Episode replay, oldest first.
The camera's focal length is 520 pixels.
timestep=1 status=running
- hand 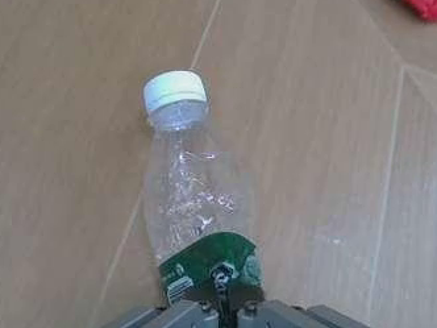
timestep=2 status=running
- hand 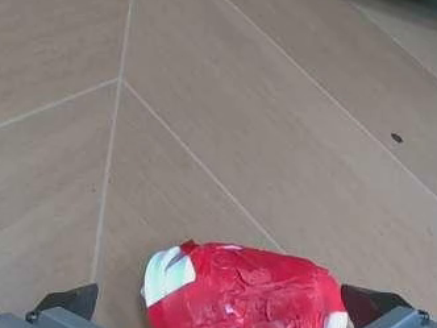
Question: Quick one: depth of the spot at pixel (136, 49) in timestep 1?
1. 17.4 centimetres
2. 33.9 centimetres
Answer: 2. 33.9 centimetres

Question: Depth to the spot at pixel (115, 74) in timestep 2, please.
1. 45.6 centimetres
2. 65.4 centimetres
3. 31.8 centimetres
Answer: 3. 31.8 centimetres

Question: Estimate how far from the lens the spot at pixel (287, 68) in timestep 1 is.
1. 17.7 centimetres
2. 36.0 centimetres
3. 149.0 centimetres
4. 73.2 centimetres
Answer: 2. 36.0 centimetres

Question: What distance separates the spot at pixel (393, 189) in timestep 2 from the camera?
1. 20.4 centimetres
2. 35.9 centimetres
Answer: 2. 35.9 centimetres

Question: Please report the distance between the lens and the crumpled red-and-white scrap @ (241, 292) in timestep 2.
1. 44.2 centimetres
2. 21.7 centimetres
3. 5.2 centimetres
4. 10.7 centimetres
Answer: 2. 21.7 centimetres

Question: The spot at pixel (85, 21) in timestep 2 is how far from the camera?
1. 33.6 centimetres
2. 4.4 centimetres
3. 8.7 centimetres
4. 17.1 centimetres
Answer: 1. 33.6 centimetres

